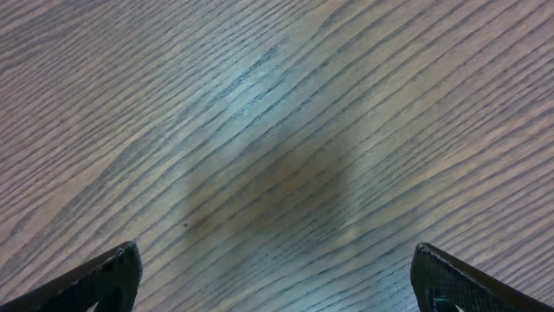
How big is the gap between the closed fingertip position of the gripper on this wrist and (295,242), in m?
0.089

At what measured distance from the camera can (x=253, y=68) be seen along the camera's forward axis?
0.173m

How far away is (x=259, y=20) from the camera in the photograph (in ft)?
0.562

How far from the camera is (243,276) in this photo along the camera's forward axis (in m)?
0.182

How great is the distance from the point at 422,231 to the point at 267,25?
16.2 centimetres

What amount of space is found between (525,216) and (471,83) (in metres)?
0.092

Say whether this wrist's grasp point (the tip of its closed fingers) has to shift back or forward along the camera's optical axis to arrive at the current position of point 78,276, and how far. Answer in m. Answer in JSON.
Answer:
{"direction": "back", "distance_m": 0.027}

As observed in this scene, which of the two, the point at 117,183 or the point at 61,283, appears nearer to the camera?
the point at 61,283

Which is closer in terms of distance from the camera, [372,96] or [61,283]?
[61,283]

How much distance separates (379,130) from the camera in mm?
175

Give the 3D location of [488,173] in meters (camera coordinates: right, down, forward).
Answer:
(0.135, 0.012, 0.176)

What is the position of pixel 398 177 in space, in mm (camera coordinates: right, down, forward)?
(78, 14, 176)

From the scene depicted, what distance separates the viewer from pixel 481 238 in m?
0.178

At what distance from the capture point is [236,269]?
18.1 cm

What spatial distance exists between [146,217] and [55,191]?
0.061 m

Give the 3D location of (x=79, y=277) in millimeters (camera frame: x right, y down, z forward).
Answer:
(-47, 30, 67)

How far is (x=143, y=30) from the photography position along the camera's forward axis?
0.172 meters

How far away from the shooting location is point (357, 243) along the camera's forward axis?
0.588 ft

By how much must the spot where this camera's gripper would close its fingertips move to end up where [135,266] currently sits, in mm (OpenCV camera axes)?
(-46, 2, -3)

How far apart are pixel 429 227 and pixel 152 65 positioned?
202 millimetres

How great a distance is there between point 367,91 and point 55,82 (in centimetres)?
19.5

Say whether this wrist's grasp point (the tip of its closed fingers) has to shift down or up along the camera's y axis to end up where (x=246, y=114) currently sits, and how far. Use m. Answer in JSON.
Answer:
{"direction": "up", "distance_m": 0.060}

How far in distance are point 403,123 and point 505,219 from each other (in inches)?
3.56

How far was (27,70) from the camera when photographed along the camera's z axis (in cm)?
17.4
